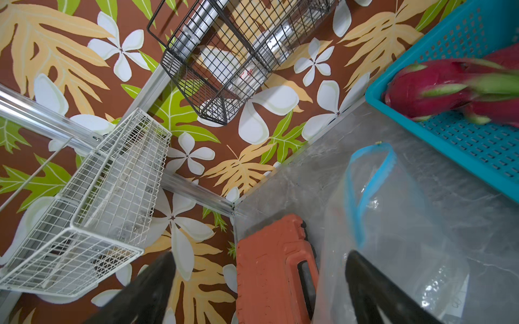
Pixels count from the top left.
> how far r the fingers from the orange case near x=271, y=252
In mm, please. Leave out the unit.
330
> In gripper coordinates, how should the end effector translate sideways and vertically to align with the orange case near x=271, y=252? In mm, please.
right: 27, down: 257
